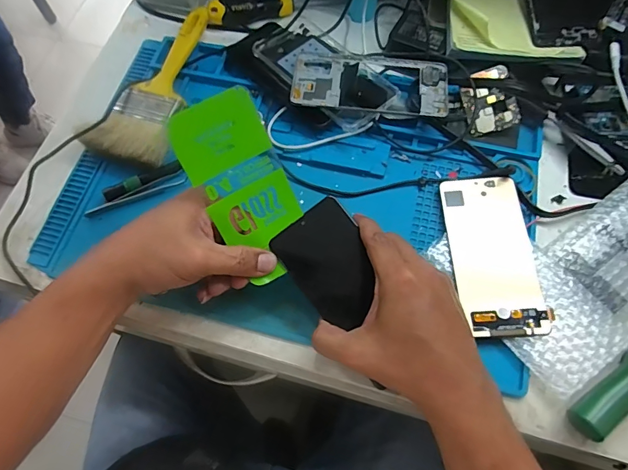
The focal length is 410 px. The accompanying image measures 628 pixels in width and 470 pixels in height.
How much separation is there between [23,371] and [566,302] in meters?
0.436

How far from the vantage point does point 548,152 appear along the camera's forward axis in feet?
1.492

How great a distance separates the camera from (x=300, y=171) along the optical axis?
1.398 ft

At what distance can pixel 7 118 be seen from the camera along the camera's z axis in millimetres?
1178

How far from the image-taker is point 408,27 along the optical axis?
48.4cm

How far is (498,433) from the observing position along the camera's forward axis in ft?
0.892

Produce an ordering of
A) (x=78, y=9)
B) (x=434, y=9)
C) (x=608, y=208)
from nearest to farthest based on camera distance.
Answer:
1. (x=608, y=208)
2. (x=434, y=9)
3. (x=78, y=9)

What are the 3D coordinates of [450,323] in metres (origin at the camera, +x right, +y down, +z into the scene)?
(0.099, 0.065, 0.297)

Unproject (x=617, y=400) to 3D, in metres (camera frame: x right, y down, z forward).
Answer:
(0.237, 0.130, 0.320)

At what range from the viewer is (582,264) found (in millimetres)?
384

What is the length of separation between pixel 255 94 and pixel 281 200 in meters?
0.185

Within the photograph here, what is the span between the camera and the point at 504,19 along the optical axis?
0.464 meters

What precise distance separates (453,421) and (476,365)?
0.140ft

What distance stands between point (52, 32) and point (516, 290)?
195.9cm

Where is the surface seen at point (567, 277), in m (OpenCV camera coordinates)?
(0.227, 0.039, 0.372)

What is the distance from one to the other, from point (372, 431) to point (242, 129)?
0.415 m

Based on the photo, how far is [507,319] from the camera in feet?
1.170

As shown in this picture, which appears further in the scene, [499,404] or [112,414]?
[112,414]

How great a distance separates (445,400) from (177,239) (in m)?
0.226

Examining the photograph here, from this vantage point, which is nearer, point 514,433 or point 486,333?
point 514,433

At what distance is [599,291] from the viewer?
1.236 ft

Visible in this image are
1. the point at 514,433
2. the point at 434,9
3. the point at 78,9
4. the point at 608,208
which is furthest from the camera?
the point at 78,9

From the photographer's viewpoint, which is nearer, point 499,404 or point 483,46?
point 499,404
